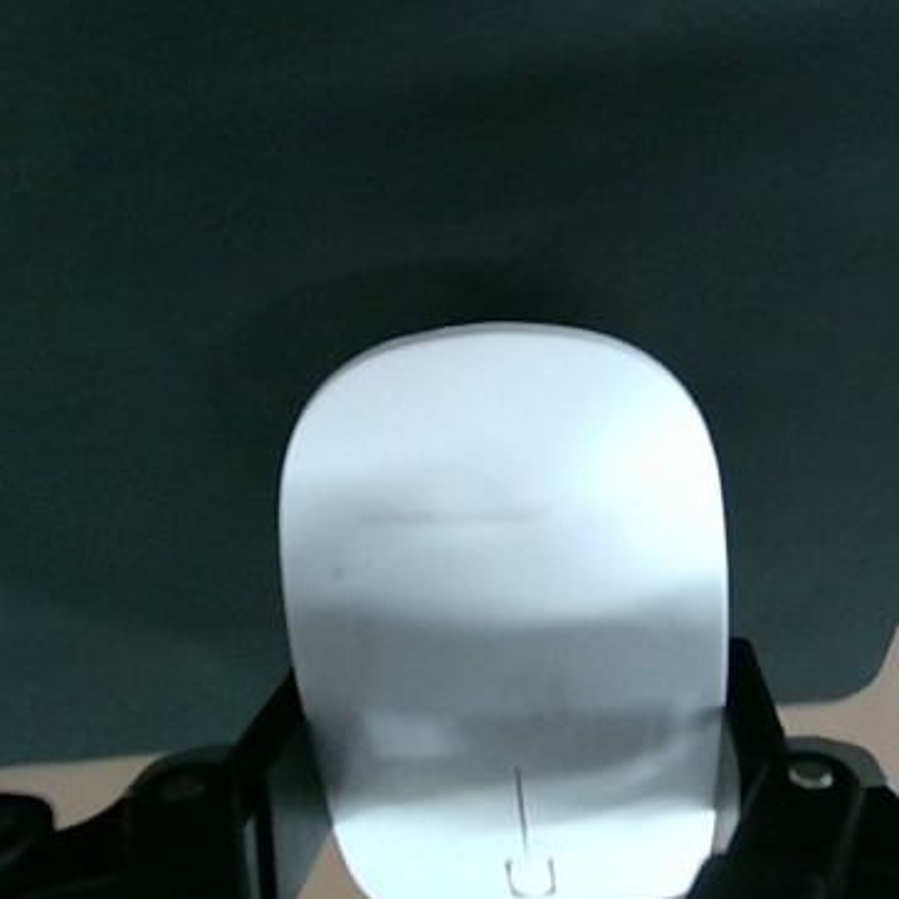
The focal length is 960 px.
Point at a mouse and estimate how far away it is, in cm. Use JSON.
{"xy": [502, 510], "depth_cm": 12.2}
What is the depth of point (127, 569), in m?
0.171
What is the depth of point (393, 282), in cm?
14.8
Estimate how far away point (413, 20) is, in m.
0.128
